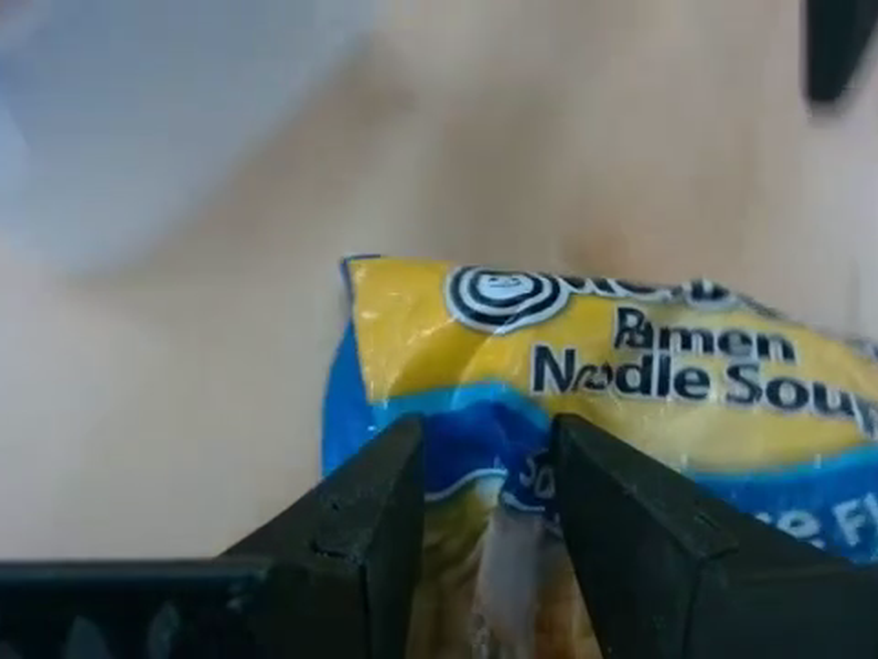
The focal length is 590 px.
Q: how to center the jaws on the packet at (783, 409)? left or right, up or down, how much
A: Right: 4.8 centimeters; up: 1.0 centimeters
